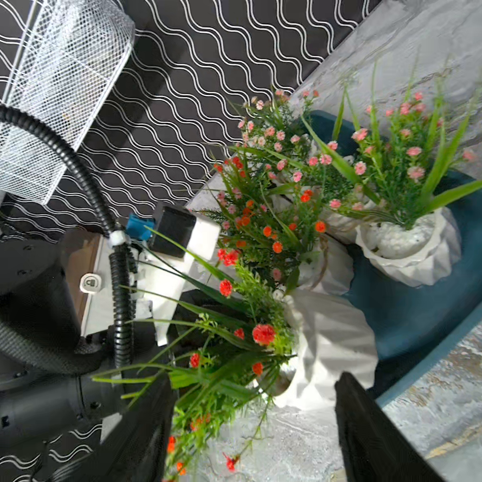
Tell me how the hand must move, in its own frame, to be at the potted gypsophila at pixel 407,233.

Right 15.5 centimeters, down 3.4 centimeters, forward 18.9 centimeters

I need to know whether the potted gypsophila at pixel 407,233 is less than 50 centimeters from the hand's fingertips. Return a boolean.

True

